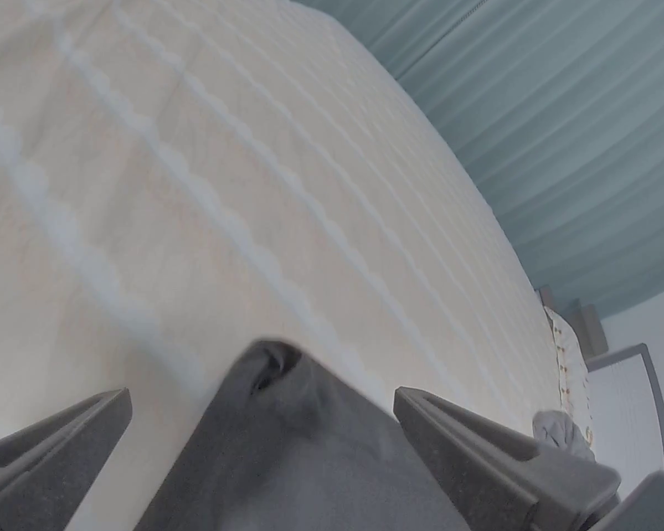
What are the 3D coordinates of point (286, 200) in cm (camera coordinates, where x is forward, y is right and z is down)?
(20.1, -3.2, -4.7)

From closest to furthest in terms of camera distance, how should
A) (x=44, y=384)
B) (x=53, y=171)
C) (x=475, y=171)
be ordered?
(x=44, y=384), (x=53, y=171), (x=475, y=171)

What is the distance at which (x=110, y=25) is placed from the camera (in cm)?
14.0

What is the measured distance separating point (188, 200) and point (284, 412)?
0.124 m

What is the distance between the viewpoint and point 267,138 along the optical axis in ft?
0.714

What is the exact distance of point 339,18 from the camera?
1.046 metres

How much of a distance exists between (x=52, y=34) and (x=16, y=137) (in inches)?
4.33

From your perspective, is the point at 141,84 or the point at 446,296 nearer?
the point at 141,84

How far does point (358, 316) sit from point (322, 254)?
5.1cm

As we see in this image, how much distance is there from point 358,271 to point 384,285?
0.034 m

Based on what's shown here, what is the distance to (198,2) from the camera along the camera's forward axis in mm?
255

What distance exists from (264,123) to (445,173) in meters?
0.577

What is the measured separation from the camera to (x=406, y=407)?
9.2cm

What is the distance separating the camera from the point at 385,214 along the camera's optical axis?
1.017ft

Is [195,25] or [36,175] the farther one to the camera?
[195,25]

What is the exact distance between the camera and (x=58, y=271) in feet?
0.264

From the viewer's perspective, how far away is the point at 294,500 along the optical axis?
0.119 metres

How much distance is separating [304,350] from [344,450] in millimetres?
64

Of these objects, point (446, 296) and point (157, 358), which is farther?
point (446, 296)

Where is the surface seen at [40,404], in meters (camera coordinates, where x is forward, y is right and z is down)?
(0.061, -0.098, 0.052)

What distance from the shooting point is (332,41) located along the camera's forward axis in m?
0.602

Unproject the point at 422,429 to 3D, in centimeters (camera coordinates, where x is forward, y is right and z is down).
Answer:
(8.1, 2.9, 4.9)

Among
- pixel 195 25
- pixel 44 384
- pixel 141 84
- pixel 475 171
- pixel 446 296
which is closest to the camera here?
pixel 44 384
